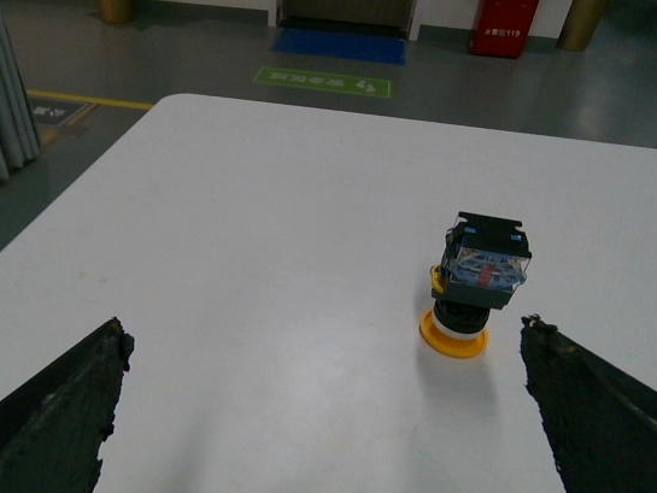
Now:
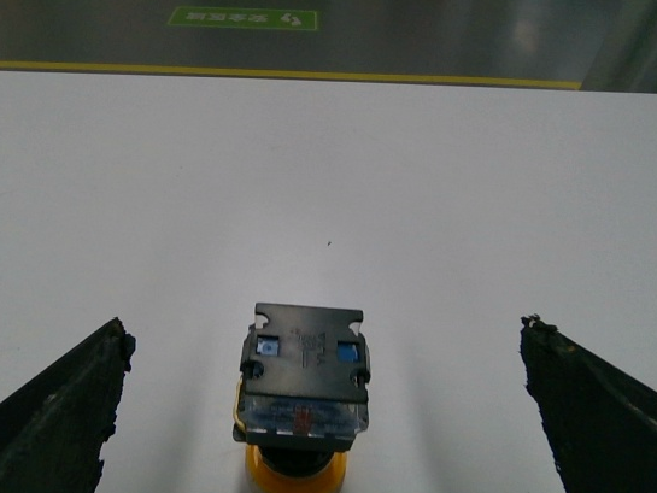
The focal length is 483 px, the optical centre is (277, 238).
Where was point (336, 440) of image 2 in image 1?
[503, 293]
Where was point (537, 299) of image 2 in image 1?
[619, 278]
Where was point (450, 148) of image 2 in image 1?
[543, 177]
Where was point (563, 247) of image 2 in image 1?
[640, 250]
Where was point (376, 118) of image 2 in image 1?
[481, 151]
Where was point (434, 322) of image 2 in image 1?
[539, 282]
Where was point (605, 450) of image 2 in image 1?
on the gripper
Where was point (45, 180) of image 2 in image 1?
[231, 166]
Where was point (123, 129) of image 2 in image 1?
[282, 139]
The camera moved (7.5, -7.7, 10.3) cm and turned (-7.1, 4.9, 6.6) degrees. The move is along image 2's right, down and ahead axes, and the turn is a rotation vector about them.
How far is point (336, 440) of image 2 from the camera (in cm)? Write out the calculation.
Match in image 1: (503, 293)
Lens distortion: small
Corrected for the turn = (503, 293) rotated by (7.1, -4.9, -6.6) degrees = (455, 209)
Shift in y = 209 - 440 = -231 px
Pixels from centre = 209 - 238 = -29 px
Depth = (focal length * move down - pixels from centre * move ahead) / shift = (483 * (-7.7) - (-29) * 10.3) / (-231) = (-3719.1 - (-298.7)) / (-231) = -3420.4 / (-231) = 14.8 cm
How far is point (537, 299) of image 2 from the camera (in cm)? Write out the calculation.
Match in image 1: (619, 278)
Lens distortion: small
Corrected for the turn = (619, 278) rotated by (7.1, -4.9, -6.6) degrees = (560, 182)
Shift in y = 182 - 299 = -117 px
Pixels from centre = 182 - 238 = -56 px
Depth = (focal length * move down - pixels from centre * move ahead) / shift = (483 * (-7.7) - (-56) * 10.3) / (-117) = (-3719.1 - (-576.8)) / (-117) = -3142.3 / (-117) = 26.9 cm
